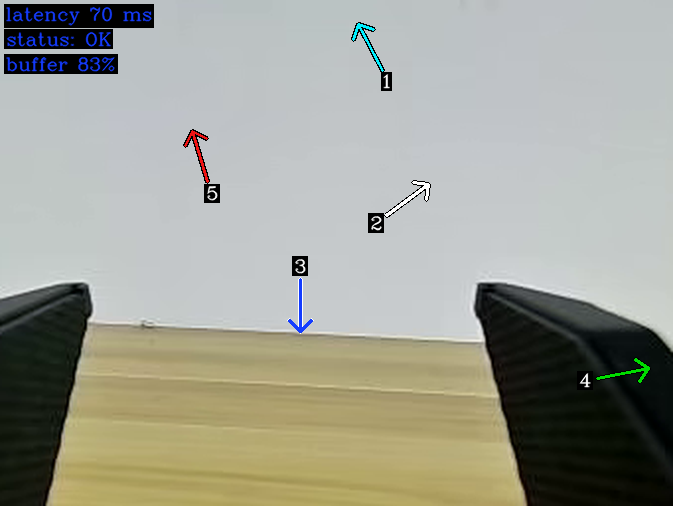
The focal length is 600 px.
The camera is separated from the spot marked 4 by 6.8cm.
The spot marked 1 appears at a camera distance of 59.0cm.
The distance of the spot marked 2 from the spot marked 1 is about 17.5cm.
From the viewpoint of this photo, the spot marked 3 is 66.5cm away.
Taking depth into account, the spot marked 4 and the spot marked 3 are 60.7cm apart.
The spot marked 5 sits 61.2cm from the camera.
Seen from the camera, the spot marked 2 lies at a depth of 62.8cm.
